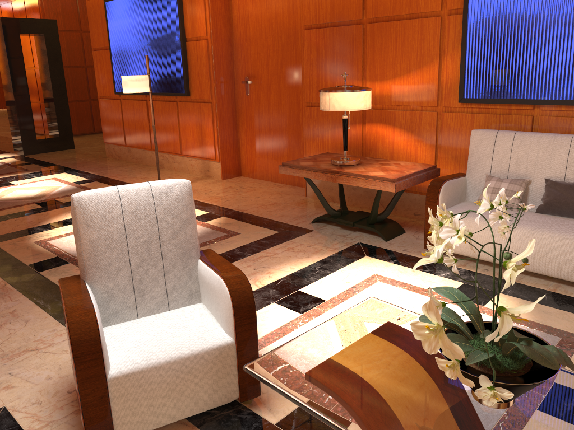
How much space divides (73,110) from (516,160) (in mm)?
10803

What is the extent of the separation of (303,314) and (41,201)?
14.1 ft

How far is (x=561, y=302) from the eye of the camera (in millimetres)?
3076

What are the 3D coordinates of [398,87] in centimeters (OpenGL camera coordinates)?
(104, 100, -460)

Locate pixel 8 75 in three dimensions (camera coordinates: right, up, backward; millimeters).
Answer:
(-5123, 2204, -9125)

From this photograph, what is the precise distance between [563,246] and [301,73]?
141 inches

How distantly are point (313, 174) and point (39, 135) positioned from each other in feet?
34.8

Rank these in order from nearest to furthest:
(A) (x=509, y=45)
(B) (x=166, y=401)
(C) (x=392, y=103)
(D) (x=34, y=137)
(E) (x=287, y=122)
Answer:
(B) (x=166, y=401) < (A) (x=509, y=45) < (C) (x=392, y=103) < (E) (x=287, y=122) < (D) (x=34, y=137)

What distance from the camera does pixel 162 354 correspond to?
2.01m

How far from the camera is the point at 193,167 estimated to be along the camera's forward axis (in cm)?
719

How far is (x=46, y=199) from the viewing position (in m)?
6.09

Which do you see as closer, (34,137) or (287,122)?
(287,122)

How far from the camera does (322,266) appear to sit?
3.76 m

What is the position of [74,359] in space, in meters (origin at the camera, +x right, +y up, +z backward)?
(-0.77, -0.60, -1.81)

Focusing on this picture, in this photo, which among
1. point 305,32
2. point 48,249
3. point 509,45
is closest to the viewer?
point 509,45

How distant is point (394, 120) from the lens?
470 centimetres

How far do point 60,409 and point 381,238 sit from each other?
282 centimetres

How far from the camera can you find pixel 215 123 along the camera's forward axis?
6.60m

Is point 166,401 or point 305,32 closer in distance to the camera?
point 166,401

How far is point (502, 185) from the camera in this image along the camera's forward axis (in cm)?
368

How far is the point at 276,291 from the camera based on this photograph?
3.37 meters

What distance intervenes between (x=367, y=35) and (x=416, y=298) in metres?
2.65

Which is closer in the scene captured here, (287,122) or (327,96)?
(327,96)
